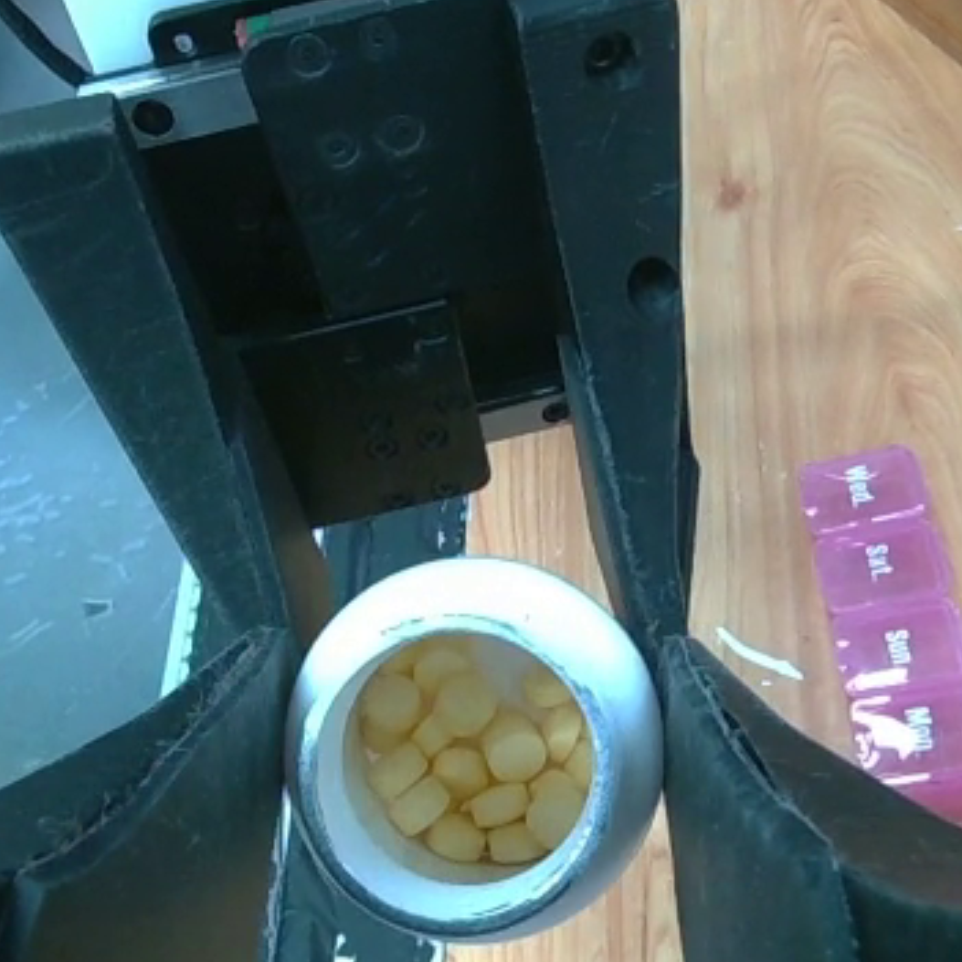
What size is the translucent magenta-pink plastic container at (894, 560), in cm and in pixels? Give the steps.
Physical span ≈ 4.0 cm
Edge pixels: (817, 576), (944, 554)
Span in the image = √((944 - 817)² + (576 - 554)²) = 129 px
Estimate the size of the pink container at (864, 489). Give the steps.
Physical span ≈ 4.0 cm
Edge pixels: (801, 504), (921, 474)
Span in the image = √((921 - 801)² + (504 - 474)²) = 124 px
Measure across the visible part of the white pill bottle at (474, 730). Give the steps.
Physical span ≈ 4.8 cm
Edge pixels: (474, 557), (474, 941)
Span in the image = 941 - 557 = 384 px
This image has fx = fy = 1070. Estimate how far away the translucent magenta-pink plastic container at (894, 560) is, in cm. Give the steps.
Depth = focal length × physical span / span in the image = 1070 × 4.0 / 129 = 33.2 cm
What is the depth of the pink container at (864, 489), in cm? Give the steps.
Depth = focal length × physical span / span in the image = 1070 × 4.0 / 124 = 34.5 cm
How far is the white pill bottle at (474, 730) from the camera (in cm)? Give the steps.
Depth = focal length × physical span / span in the image = 1070 × 4.8 / 384 = 13.4 cm
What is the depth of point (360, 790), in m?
0.141
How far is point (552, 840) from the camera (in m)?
0.143
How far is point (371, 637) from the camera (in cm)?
13.4
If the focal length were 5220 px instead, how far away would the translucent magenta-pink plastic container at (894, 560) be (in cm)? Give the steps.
Depth = focal length × physical span / span in the image = 5220 × 4.0 / 129 = 161.9 cm
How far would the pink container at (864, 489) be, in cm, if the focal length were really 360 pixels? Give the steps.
Depth = focal length × physical span / span in the image = 360 × 4.0 / 124 = 11.6 cm
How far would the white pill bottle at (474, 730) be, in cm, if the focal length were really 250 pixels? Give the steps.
Depth = focal length × physical span / span in the image = 250 × 4.8 / 384 = 3.1 cm
